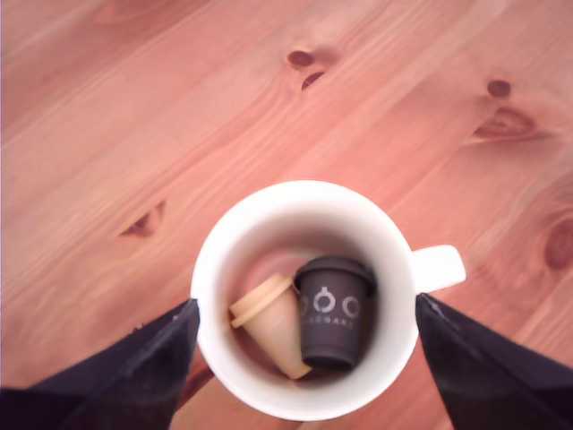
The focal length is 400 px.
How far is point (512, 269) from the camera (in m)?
0.227
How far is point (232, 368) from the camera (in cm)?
13.7
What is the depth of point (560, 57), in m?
0.271
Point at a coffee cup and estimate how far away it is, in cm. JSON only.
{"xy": [325, 217], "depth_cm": 16.2}
